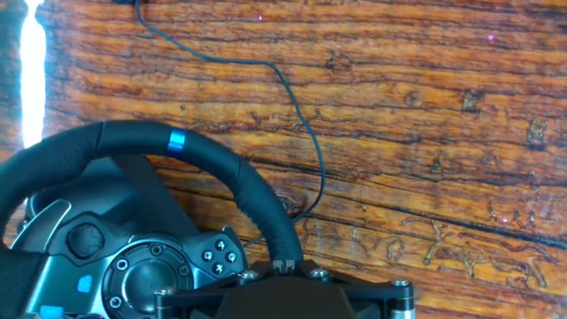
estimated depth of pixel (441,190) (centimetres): 44.0
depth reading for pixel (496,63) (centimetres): 41.8
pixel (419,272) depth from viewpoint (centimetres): 45.3
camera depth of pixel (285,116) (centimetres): 44.9
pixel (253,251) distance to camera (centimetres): 47.3
